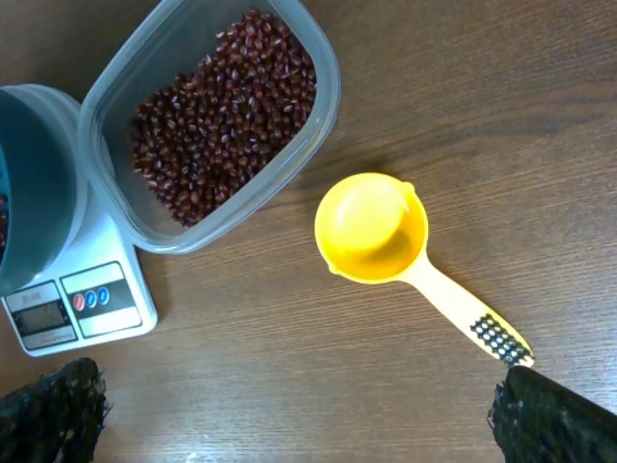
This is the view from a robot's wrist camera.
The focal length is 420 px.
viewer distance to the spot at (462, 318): 10 inches
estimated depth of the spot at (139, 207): 10 inches
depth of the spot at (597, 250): 9 inches
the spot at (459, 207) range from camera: 10 inches
